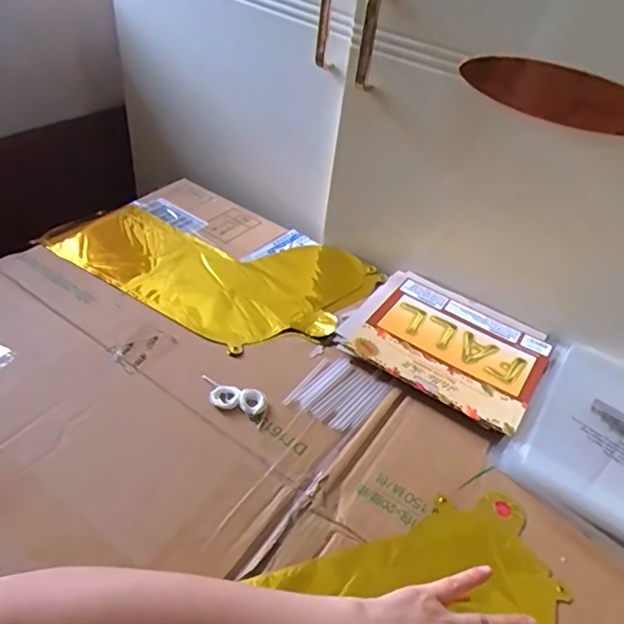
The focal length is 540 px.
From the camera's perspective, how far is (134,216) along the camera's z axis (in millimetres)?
763

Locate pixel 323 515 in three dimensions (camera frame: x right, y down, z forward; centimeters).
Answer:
(1.0, 17.3, 45.7)

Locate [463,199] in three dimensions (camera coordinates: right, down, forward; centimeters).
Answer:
(20.7, -15.4, 73.9)

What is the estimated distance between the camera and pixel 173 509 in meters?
0.446

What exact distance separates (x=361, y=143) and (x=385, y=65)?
9.7cm

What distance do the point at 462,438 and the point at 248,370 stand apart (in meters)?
0.227

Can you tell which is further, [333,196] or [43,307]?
[333,196]

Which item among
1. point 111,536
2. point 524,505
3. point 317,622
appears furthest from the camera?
point 524,505

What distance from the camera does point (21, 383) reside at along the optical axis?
0.533 m

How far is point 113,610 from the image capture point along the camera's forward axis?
0.305 m

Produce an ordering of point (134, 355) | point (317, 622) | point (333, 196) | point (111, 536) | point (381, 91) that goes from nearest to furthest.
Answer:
point (317, 622) → point (111, 536) → point (134, 355) → point (381, 91) → point (333, 196)

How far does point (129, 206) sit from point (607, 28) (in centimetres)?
66.0

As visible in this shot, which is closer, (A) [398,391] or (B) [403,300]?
(A) [398,391]

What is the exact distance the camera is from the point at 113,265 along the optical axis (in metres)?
0.683

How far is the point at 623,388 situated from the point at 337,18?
53.6cm

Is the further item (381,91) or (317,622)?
(381,91)

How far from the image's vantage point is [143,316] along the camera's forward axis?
0.607 m

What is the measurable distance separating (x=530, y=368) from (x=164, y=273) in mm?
445

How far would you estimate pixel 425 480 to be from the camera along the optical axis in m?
0.493

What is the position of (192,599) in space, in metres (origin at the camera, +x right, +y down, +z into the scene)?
(-0.071, 0.170, 0.318)

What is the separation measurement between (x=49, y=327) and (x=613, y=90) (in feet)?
1.978

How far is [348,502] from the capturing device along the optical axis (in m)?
0.470

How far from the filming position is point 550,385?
58.1 cm
